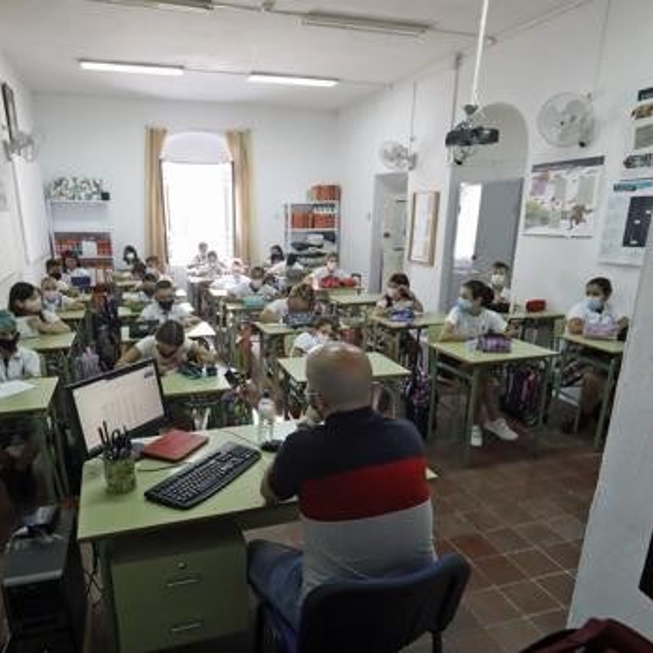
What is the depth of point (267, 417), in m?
2.207
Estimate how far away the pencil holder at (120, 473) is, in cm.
178.2
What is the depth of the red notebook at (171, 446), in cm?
209.2
